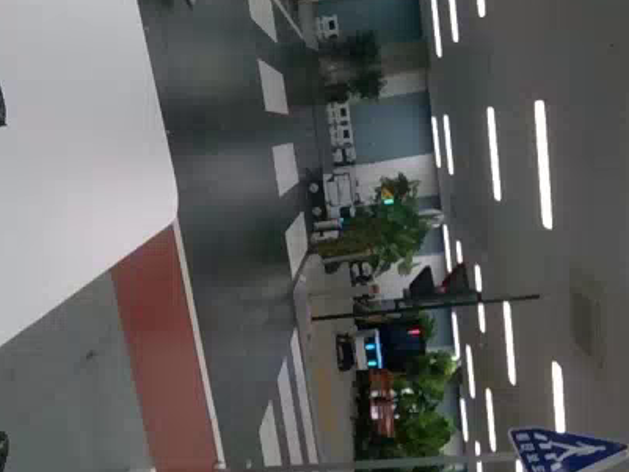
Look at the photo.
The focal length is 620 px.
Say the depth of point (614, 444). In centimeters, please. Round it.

304 centimeters.

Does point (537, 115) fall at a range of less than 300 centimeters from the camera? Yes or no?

No.

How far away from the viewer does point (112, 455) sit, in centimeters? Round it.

209 centimeters.

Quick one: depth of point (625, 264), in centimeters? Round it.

470 centimeters.

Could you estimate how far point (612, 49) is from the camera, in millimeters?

4543 millimeters.

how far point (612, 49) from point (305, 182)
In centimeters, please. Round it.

514 centimeters.

